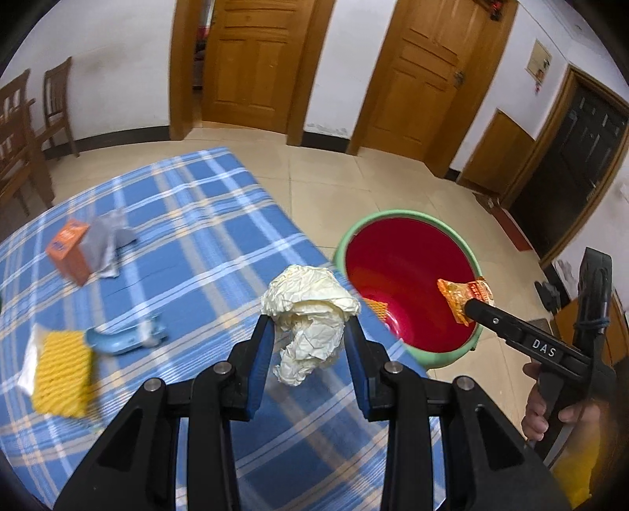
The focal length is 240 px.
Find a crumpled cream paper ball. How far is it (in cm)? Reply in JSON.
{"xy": [311, 309], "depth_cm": 11.1}
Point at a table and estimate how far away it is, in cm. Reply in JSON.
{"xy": [220, 220], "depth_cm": 25.4}
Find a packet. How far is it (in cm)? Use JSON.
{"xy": [464, 293], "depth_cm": 19.2}
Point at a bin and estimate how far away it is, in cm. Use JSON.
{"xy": [343, 244], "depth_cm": 31.6}
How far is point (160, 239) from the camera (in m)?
0.221
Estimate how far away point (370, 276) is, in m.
0.493
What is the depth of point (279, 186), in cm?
126.0
